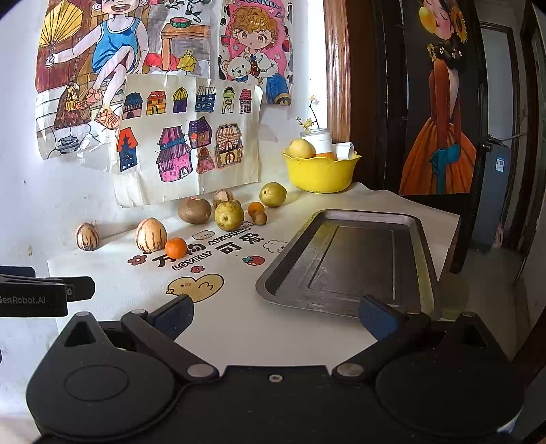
### Is point (x=370, y=193) set back farther from the camera than point (x=277, y=221)?
yes

### Work out whether point (x=152, y=334) or point (x=412, y=105) is the more distant one.
point (x=412, y=105)

### how far away is point (x=203, y=112) from the camera in this shot
Round it.
0.48 meters

